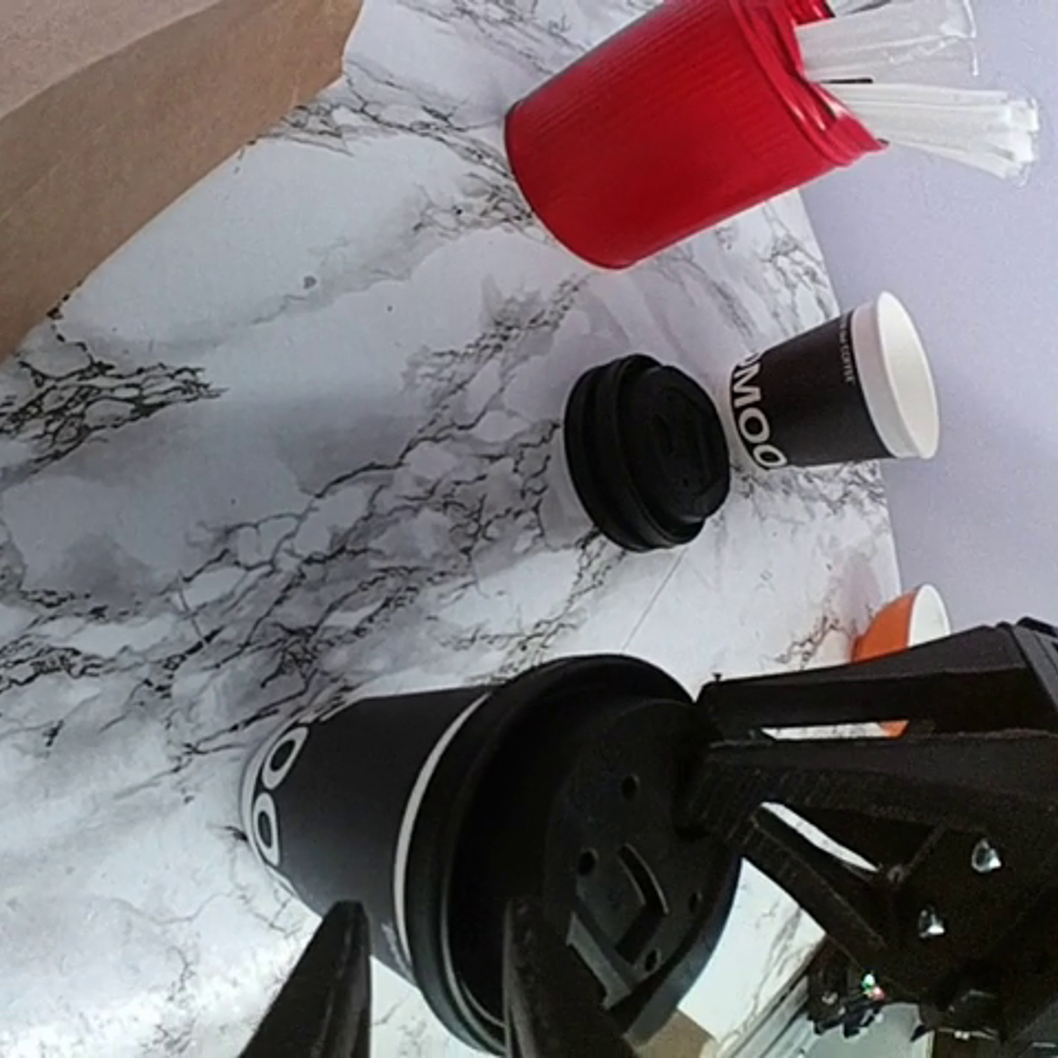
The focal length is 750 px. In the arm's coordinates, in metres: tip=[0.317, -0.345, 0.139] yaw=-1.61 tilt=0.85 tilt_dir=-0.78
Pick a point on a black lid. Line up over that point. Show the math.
Black lid: at (644, 435)
Spot straight below the gripper: (162, 792)
Gap right in the image ≈ 0.182 m
Gap up in the image ≈ 0.127 m
Image right, in the arm's axes = (cos(yaw), sin(yaw)) = (cos(-1.61), sin(-1.61)) = (-0.039, -0.999)
Image up, in the arm's axes = (-sin(yaw), cos(yaw)) = (0.999, -0.039)
Move = gap right · image right + gap up · image up = 0.182 · (-0.039, -0.999) + 0.127 · (0.999, -0.039) = (0.120, -0.187) m
Target = tip + move = (0.317, -0.345) + (0.120, -0.187) = (0.437, -0.532) m
Distance to move = √(0.120² + (-0.187)²) = 0.222 m
Already lined up (within 0.02 m)? 0.222 ≥ 0.02, so no
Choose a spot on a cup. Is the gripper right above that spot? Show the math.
Cup: at (840, 395)
Spot straight below the gripper: (162, 792)
Gap right in the image ≈ 0.287 m
Gap up in the image ≈ 0.157 m
Image right, in the arm's axes = (cos(yaw), sin(yaw)) = (cos(-1.61), sin(-1.61)) = (-0.039, -0.999)
Image up, in the arm's axes = (-sin(yaw), cos(yaw)) = (0.999, -0.039)
Move = gap right · image right + gap up · image up = 0.287 · (-0.039, -0.999) + 0.157 · (0.999, -0.039) = (0.146, -0.293) m
Target = tip + move = (0.317, -0.345) + (0.146, -0.293) = (0.463, -0.638) m
Distance to move = √(0.146² + (-0.293)²) = 0.327 m
Lined up (within 0.02 m)? 0.327 ≥ 0.02, so no
